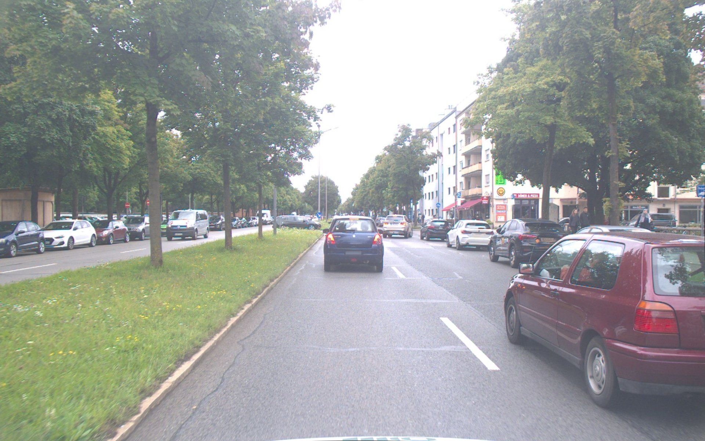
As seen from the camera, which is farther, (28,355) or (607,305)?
(28,355)

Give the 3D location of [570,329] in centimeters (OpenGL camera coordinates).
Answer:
(198, -100, -554)

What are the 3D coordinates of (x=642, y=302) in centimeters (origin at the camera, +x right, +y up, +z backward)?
(212, -61, -442)

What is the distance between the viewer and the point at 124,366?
16.3 ft

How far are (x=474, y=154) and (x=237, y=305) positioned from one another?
7039cm

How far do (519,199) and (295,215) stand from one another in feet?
82.9

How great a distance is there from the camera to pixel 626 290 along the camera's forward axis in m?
4.62

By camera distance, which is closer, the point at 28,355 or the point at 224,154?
the point at 28,355

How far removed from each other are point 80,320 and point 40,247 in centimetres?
2297

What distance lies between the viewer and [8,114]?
26.4 meters

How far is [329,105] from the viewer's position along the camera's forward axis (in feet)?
63.6

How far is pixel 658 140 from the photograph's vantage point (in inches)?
1218

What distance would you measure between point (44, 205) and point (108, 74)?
54.6m

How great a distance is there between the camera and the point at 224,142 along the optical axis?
18711 mm

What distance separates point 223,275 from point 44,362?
701cm

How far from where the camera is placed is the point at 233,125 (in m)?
17.5

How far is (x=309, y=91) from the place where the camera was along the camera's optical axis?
764 inches

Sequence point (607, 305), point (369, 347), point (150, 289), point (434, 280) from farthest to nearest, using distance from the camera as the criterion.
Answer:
1. point (434, 280)
2. point (150, 289)
3. point (369, 347)
4. point (607, 305)

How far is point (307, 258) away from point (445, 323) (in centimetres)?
1300

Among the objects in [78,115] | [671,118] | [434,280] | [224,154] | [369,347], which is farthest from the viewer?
[671,118]

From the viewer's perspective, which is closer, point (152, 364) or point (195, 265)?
point (152, 364)

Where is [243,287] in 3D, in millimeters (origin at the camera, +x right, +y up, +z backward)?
(-2077, -1209, -10688)

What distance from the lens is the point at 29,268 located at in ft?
60.1
